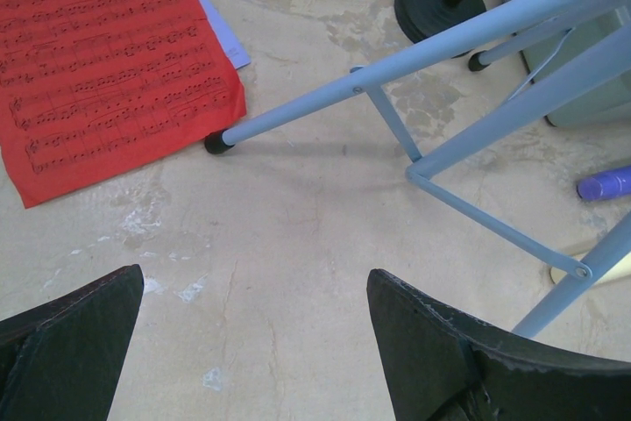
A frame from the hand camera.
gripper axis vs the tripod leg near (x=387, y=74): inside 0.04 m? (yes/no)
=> No
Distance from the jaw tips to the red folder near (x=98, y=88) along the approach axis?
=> Around 0.22 m to go.
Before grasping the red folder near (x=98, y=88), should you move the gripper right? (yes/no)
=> No
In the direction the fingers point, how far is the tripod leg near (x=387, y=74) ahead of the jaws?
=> 0.11 m.
